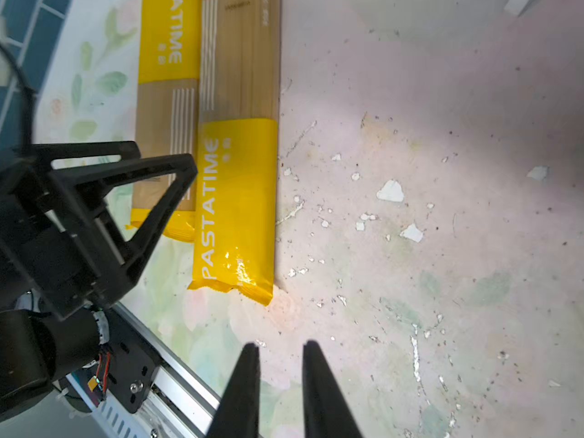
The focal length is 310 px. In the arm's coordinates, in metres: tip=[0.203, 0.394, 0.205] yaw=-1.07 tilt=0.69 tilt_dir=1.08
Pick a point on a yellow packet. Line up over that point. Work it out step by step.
Yellow packet: at (237, 136)
Where the gripper would land: (363, 263)
Offset right in the picture ≈ -0.107 m
Offset up in the picture ≈ 0.109 m
Picture right, in the arm's axes = (cos(yaw), sin(yaw)) = (cos(-1.07), sin(-1.07)) = (0.480, -0.877)
Picture up, in the arm's axes = (-sin(yaw), cos(yaw)) = (0.877, 0.480)
Move = offset right × picture right + offset up × picture up = -0.107 × (0.480, -0.877) + 0.109 × (0.877, 0.480) = (0.044, 0.146) m
New position = tip + move = (0.203, 0.394) + (0.044, 0.146) = (0.247, 0.540) m
Length of the move = √(0.044² + 0.146²) = 0.152 m
Lined up already (within 0.02 m)? 0.152 ≥ 0.02, so no
